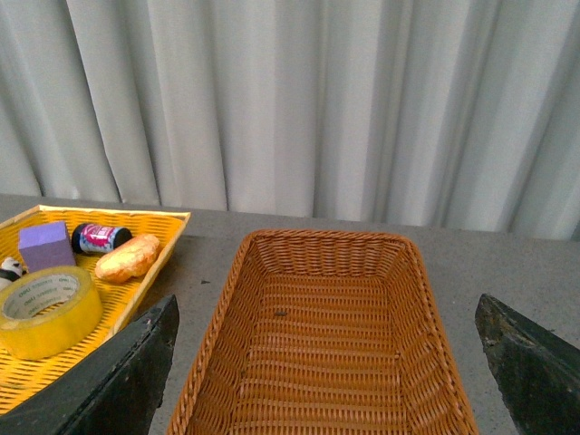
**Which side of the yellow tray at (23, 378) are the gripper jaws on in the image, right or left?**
Right.

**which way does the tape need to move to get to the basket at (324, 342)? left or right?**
Right.

